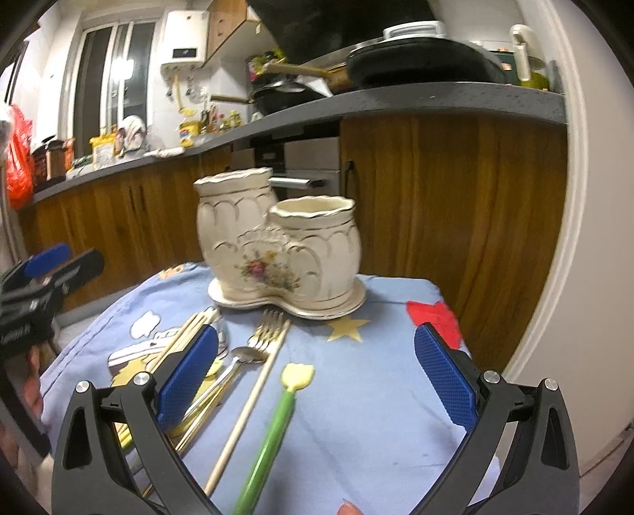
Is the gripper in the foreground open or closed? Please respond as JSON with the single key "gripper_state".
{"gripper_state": "open"}

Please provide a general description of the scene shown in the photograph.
The photograph shows a kitchen with a curved grey countertop above brown wood-patterned cabinets. In the foreground, a cream ceramic holder and several utensils rest on a blue cloth, with the black jaws of a gripper at the edges of the view. Pans, containers and other kitchen items stand on the countertop behind.

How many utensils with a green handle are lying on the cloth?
There is one utensil with a green handle.

Could you tell me how far apart pixel column 233, row 428 and the point located at column 242, row 359 really are in cm?
6.9 cm

